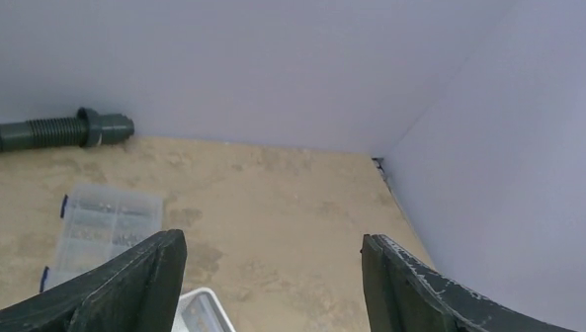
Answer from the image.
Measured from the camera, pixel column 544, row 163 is 79.6 cm away.
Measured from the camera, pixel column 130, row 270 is 10.1 cm away.
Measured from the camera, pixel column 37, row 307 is 8.0 cm away.
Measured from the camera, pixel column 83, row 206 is 62.5 cm away.
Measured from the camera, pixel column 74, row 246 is 57.7 cm away.
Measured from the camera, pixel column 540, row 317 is 78.1 cm away.
